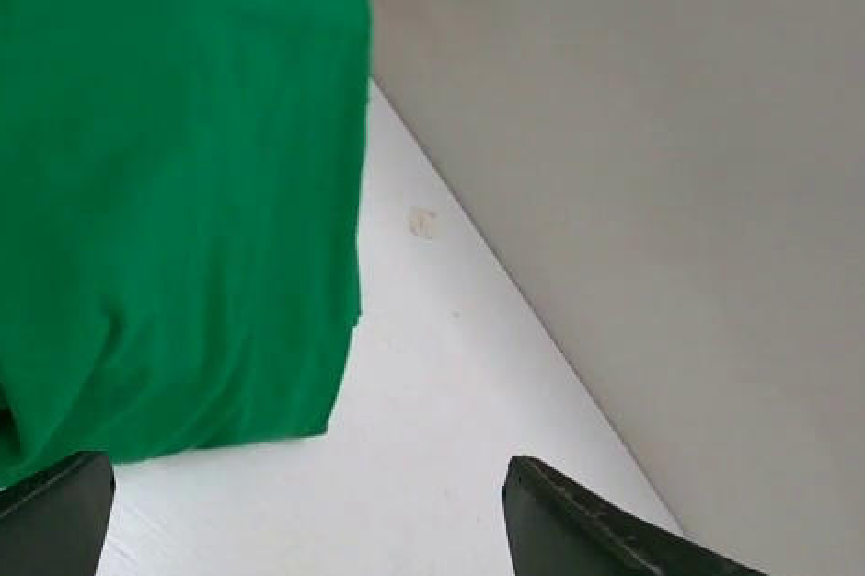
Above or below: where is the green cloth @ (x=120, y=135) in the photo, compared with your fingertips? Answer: above
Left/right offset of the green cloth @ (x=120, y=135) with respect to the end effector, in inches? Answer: left 2.5 in
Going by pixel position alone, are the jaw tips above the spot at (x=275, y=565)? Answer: yes
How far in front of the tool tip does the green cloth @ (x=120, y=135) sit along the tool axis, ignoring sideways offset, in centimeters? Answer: 13.3 cm
